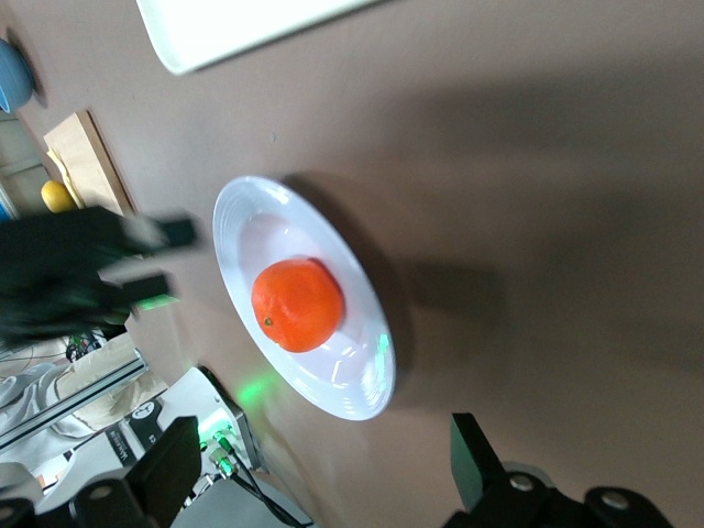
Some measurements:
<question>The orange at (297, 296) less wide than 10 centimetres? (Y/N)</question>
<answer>Y.</answer>
